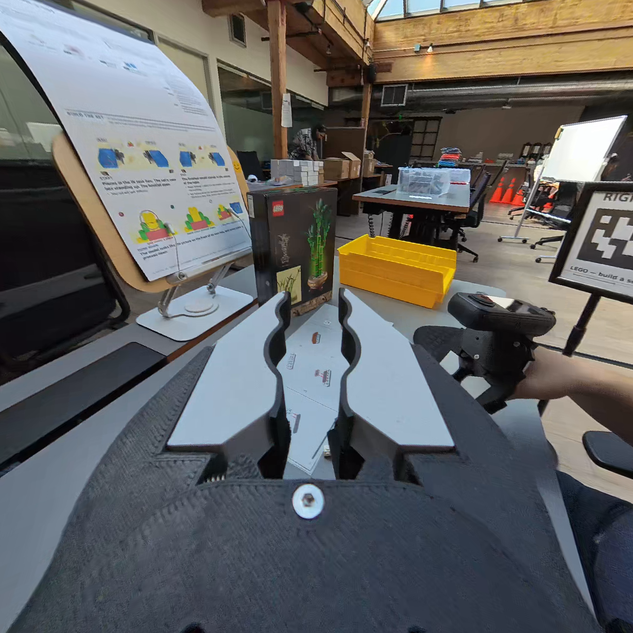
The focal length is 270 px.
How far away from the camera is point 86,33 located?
0.412 meters

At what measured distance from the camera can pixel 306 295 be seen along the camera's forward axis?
619 mm

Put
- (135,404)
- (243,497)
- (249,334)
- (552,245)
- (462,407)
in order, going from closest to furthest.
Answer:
(243,497) → (462,407) → (249,334) → (135,404) → (552,245)

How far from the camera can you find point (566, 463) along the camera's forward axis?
3.637 feet

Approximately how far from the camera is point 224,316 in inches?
23.79

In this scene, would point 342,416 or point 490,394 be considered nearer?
point 342,416

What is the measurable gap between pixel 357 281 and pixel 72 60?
2.124 feet

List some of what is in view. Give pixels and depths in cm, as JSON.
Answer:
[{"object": "yellow bin", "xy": [397, 267], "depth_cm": 66.8}, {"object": "upright set box", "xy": [294, 246], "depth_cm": 54.0}, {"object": "pole", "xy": [580, 326], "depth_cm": 87.7}, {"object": "booklet", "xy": [308, 370], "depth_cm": 45.6}, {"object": "printed sheet", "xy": [137, 171], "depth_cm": 41.4}]

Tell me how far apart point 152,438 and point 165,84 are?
643 mm

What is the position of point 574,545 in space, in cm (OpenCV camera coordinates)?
(25.9, 23.0, 26.7)

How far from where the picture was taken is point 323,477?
31.6 cm

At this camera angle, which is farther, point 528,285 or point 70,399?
point 528,285

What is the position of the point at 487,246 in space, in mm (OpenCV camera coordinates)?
(2512, -1025, 3902)

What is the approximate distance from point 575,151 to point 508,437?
4396 mm

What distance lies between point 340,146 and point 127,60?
5.288 metres

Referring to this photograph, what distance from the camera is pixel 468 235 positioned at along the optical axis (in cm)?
447.2

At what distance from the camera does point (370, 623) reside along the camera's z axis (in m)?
0.038

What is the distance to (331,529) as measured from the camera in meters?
0.047
